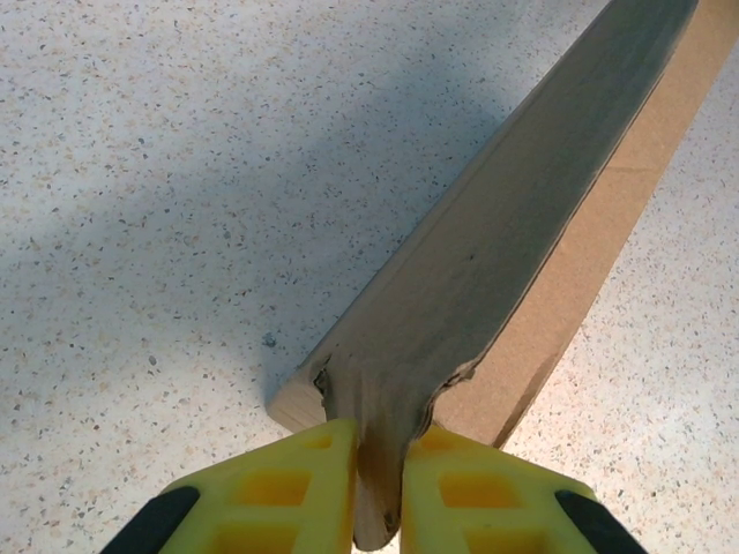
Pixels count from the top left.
> Estimate how far from the lens the spot at (239, 32) is. Measure in millimeters. Answer in JSON.
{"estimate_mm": 334}
> Estimate how far from the lens the spot at (312, 104) is. Measure in millimeters. Answer in JSON.
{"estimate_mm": 330}
> Estimate how far from the lens the spot at (106, 515) is. Measure in millimeters. Answer in JSON.
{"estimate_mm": 217}
> Estimate how far from the lens the spot at (232, 192) is. Measure in millimeters. Answer in JSON.
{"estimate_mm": 291}
